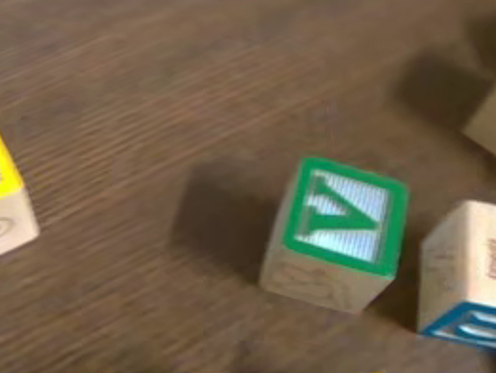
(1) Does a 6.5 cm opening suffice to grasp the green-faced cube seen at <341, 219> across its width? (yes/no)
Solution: Yes
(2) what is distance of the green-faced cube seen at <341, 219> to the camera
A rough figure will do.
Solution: 6 in
